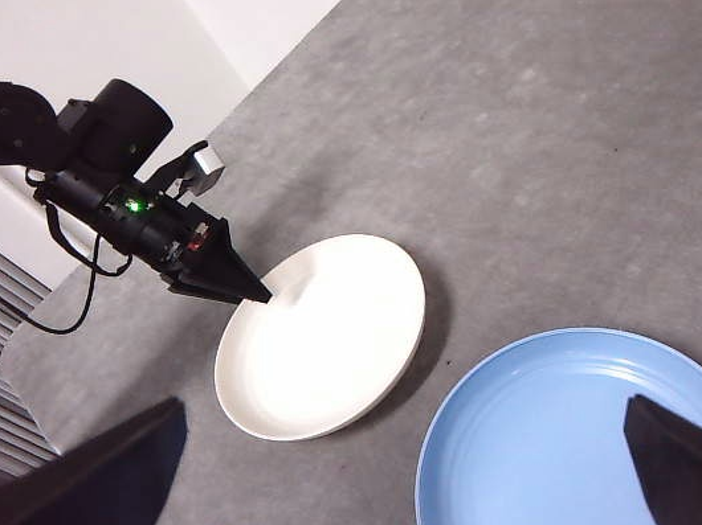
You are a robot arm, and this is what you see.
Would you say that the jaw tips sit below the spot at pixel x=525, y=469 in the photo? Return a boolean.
false
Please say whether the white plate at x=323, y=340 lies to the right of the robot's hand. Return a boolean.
false
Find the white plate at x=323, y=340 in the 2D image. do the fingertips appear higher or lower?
lower
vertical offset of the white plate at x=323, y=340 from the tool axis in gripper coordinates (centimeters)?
down by 16.9 centimeters
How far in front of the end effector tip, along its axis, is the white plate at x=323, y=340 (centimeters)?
35.4 centimeters
